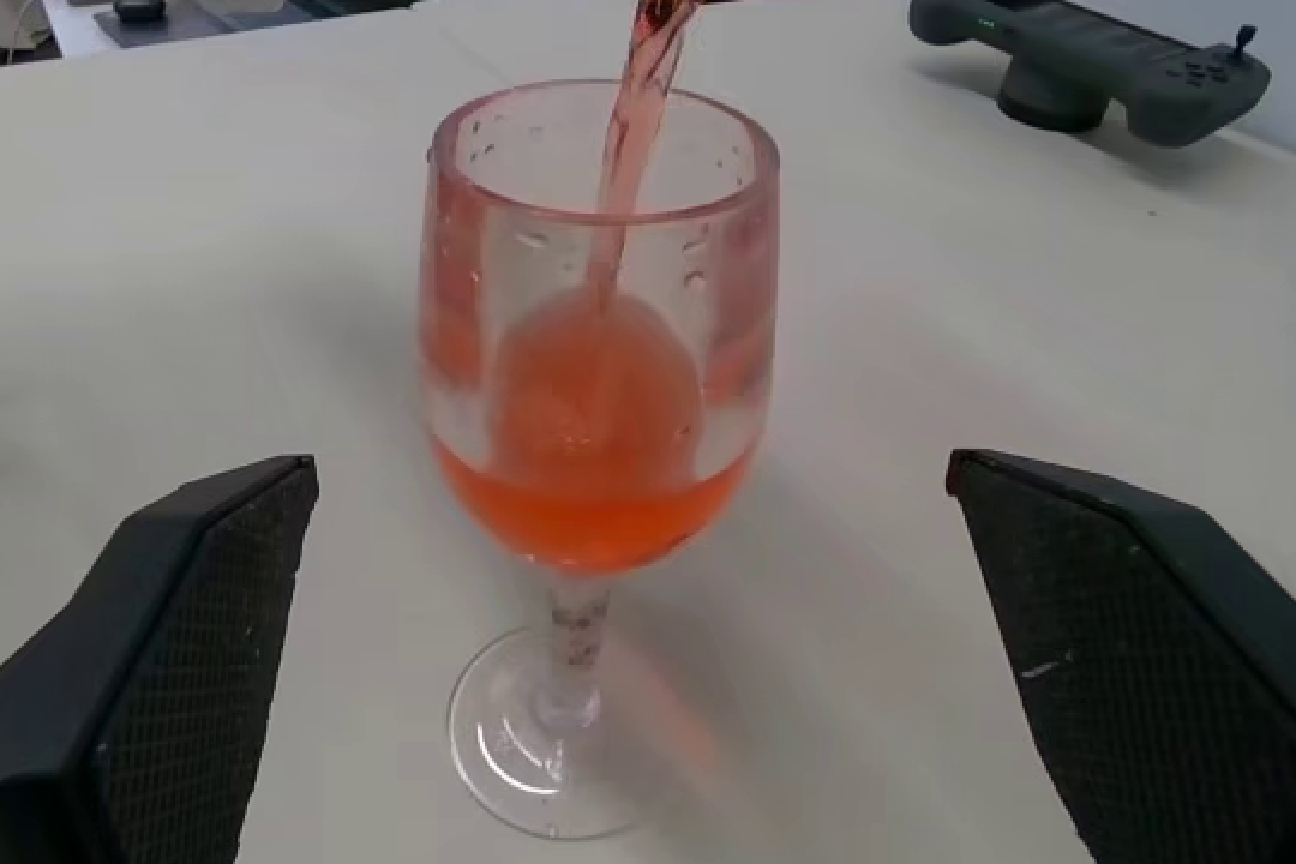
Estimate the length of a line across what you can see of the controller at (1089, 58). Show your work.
Real size ≈ 21.1 cm
Opposite edges: (912, 1), (1250, 111)
Apparent size = √((1250 - 912)² + (111 - 1)²) = 355 px
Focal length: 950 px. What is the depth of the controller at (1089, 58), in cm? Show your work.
Distance from the camera = focal length × real size / apparent size = 950 × 21.1 / 355 = 56.5 cm
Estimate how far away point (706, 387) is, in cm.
17.6
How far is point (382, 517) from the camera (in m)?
0.321
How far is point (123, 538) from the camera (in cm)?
7.6
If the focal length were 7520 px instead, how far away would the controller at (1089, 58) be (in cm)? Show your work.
Distance from the camera = focal length × real size / apparent size = 7520 × 21.1 / 355 = 447.0 cm
